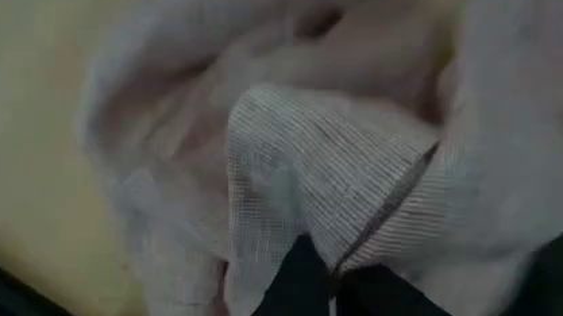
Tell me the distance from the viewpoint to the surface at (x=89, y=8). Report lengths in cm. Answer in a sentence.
The surface at (x=89, y=8) is at a depth of 29.2 cm.
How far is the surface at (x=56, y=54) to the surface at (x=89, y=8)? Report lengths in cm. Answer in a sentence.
distance from the surface at (x=56, y=54) to the surface at (x=89, y=8) is roughly 3.7 cm
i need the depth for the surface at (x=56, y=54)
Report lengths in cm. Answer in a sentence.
The surface at (x=56, y=54) lies at roughly 29.4 cm from the camera.
